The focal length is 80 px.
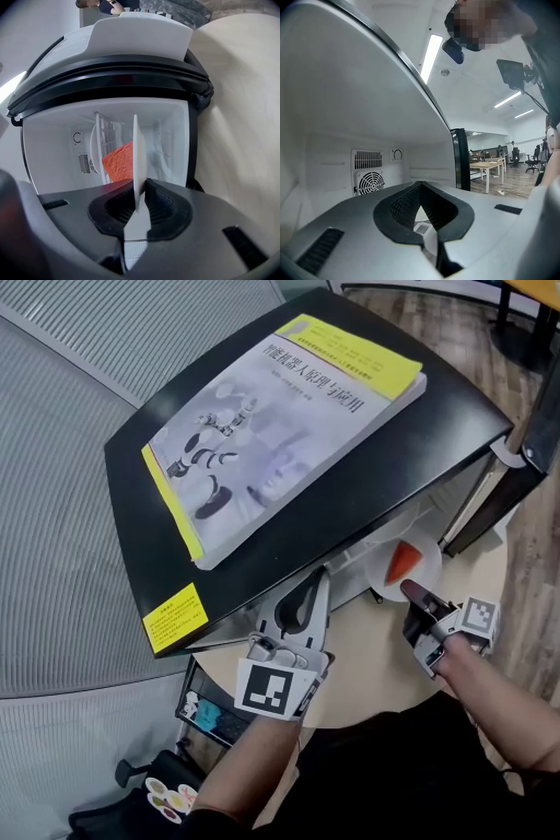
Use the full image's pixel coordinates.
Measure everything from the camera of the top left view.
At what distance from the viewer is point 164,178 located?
0.808 ft

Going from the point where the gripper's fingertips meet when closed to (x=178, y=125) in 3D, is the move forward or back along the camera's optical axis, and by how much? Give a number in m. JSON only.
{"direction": "forward", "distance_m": 0.052}

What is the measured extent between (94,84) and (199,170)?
26.1cm

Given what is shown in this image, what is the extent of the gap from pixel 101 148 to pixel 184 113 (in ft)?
0.605

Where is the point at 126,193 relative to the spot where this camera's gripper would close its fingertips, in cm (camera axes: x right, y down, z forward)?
(-1.3, 0.2, -3.1)

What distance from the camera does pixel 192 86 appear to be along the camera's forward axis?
0.096m

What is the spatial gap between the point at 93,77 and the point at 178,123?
163 mm

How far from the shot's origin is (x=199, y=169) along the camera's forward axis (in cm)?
16.3

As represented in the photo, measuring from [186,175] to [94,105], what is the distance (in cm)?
22.0

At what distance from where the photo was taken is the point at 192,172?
0.488ft

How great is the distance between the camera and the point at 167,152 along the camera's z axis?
0.226 m

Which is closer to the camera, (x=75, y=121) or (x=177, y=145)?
(x=177, y=145)

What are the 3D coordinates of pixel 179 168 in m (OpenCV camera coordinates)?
(0.085, 0.062, 0.162)

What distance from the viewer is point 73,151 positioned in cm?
32.8

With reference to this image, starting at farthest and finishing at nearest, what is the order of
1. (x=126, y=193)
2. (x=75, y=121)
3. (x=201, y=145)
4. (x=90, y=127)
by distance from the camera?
1. (x=90, y=127)
2. (x=75, y=121)
3. (x=201, y=145)
4. (x=126, y=193)

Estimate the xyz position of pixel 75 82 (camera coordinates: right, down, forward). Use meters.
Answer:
(-0.086, -0.075, 0.080)

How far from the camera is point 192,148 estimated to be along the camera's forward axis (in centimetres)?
14.4

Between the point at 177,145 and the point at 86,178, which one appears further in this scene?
the point at 86,178

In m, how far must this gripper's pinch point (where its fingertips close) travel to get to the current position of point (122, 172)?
0.037

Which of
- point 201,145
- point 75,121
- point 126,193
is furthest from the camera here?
point 75,121

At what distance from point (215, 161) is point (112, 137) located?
28.2cm

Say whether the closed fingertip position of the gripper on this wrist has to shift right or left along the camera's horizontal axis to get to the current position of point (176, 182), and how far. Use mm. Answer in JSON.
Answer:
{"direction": "right", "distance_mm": 87}

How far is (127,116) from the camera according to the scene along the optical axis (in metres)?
0.210

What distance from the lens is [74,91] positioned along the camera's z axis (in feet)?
0.309

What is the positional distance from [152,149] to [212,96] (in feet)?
0.921

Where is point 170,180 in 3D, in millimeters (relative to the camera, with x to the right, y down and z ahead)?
(82, 112, 205)

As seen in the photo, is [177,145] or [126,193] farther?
[177,145]
